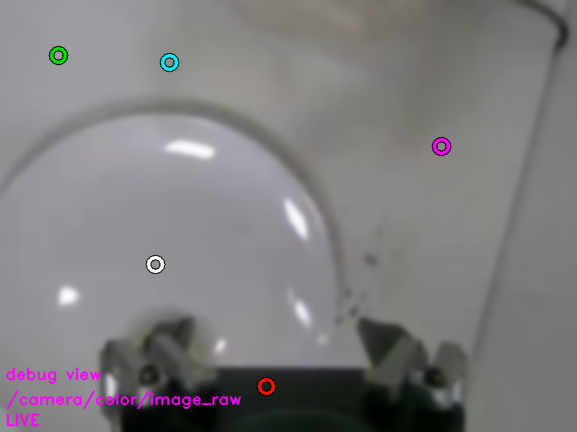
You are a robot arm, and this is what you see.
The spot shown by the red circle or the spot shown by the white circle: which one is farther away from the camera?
It's the spot shown by the white circle.
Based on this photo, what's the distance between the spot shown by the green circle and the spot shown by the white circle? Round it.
It's about 20 centimeters.
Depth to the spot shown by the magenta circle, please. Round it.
Close to 47 centimeters.
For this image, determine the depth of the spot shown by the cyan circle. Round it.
The spot shown by the cyan circle sits about 39 centimeters away.
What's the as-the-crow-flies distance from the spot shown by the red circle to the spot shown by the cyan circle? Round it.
My estimate is 33 centimeters.
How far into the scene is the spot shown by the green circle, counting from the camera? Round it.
Roughly 36 centimeters.
